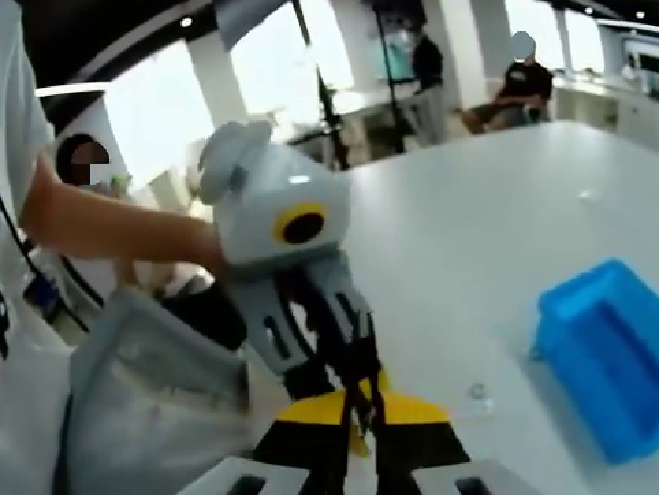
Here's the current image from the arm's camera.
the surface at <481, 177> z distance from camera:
51.9 centimeters
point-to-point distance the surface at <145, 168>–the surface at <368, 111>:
326.8 centimeters
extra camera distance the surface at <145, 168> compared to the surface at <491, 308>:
312.2 centimeters
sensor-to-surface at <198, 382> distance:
26.9 centimeters
